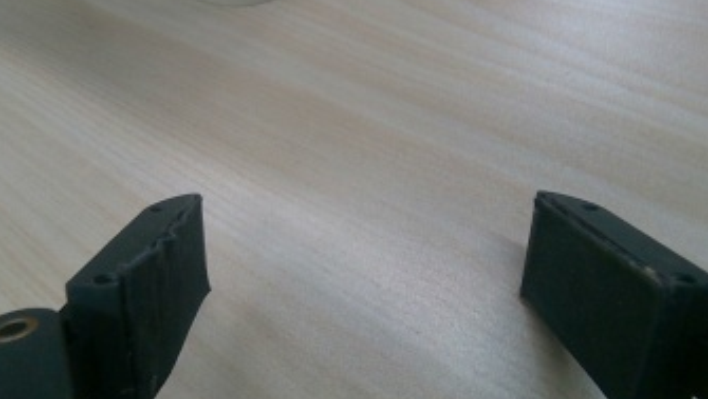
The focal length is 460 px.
front-most of the surface at (632, 307), the surface at (571, 1) ... the surface at (632, 307)
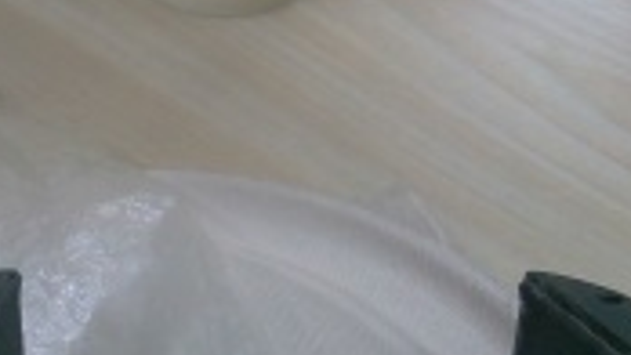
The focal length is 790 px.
front-most of the surface at (574, 153), the surface at (74, 338) ... the surface at (74, 338)
